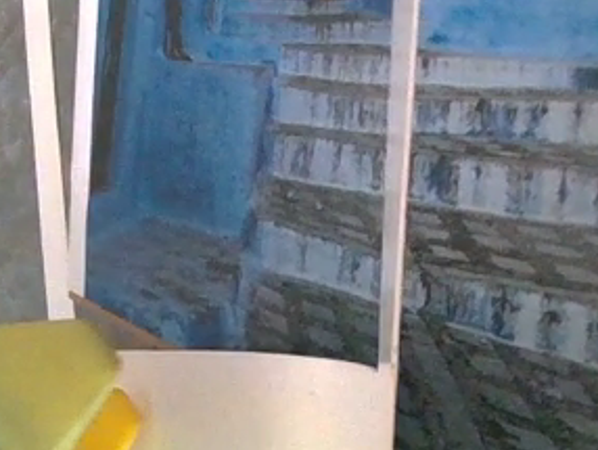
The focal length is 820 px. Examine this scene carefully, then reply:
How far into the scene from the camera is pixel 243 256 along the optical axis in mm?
237

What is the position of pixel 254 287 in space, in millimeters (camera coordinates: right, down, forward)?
(-12, 18, 233)

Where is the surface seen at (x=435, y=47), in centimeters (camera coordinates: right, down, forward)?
(3.0, -3.9, 17.7)

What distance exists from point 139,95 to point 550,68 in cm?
16.5

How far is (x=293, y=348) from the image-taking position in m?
0.22

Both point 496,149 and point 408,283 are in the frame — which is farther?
point 408,283

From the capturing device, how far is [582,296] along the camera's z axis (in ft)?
0.49

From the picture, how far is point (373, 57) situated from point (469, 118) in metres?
0.03

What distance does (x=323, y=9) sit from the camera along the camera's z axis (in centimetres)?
20.6

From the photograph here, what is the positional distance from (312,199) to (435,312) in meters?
0.05

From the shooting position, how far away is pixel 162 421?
0.27m

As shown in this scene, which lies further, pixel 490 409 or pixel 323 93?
pixel 323 93

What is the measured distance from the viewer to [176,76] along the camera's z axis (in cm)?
26.3

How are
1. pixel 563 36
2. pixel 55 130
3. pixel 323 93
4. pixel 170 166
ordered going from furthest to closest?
pixel 55 130
pixel 170 166
pixel 323 93
pixel 563 36

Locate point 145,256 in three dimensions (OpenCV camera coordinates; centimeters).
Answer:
(-5.1, 1.0, 28.1)

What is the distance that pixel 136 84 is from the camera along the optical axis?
0.28m

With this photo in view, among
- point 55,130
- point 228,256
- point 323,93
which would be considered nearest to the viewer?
point 323,93

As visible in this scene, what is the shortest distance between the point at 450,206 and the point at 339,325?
48 millimetres

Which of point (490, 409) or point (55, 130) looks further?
point (55, 130)

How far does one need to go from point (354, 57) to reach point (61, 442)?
107 millimetres

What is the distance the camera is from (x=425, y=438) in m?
0.18

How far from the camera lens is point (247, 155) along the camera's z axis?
0.767ft

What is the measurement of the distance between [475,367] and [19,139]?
262mm
